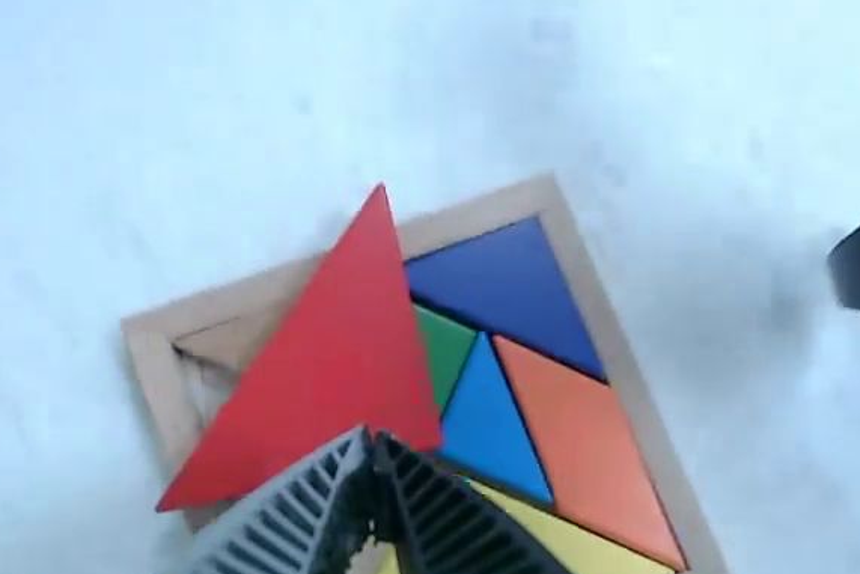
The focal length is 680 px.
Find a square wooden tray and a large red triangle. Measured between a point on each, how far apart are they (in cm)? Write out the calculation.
Square wooden tray: pixel (151, 365), depth ~ 16.9 cm
Large red triangle: pixel (323, 365), depth ~ 17.0 cm
Gap in the image plane ~ 4.2 cm
Depth gap = 17.0 - 16.9 = 0.1 cm
Straight-line distance = sqrt(gap in the image plane**2 + depth gap**2) = sqrt(4.2**2 + 0.1**2) = 4.2 cm
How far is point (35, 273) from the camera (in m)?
0.181
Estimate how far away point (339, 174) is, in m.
0.193
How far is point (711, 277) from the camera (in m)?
0.196
